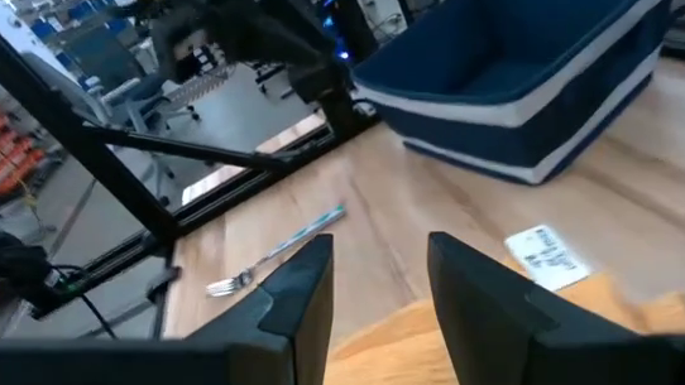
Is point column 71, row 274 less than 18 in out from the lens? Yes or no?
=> No
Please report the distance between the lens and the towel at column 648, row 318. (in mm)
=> 287 mm, roughly.
